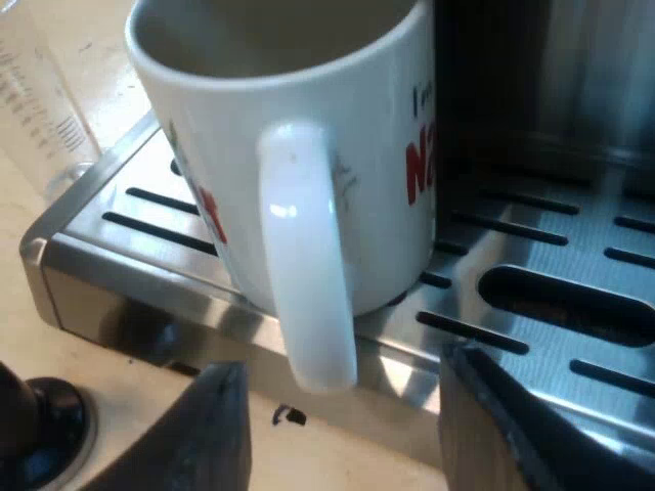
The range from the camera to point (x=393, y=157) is 16.1 cm.
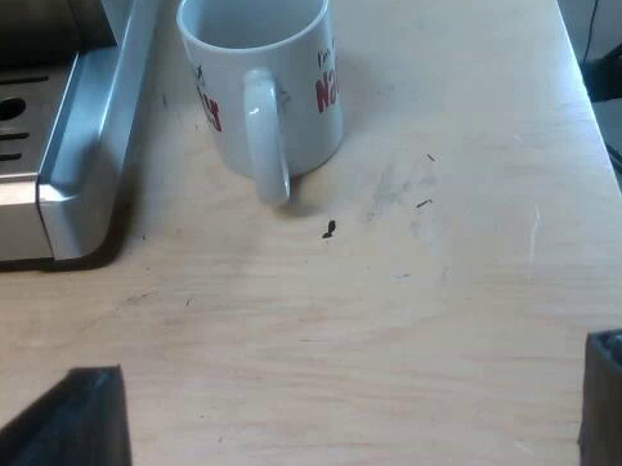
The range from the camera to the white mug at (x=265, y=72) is 40.6 cm.
